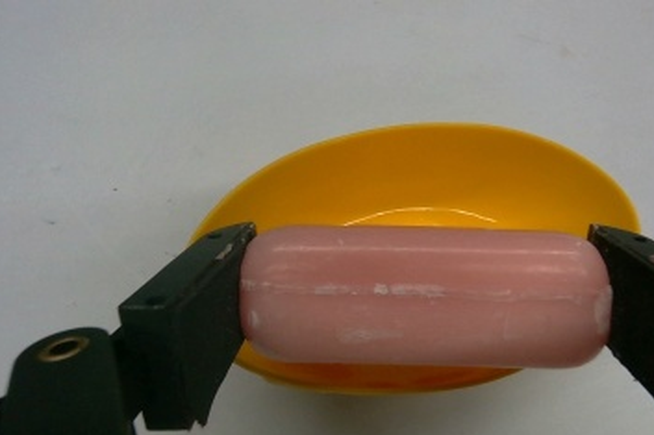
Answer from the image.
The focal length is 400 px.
> 0.01 meters wide hole, the pink soap bar pass or not
Write 1 for yes and 0 for no.
0
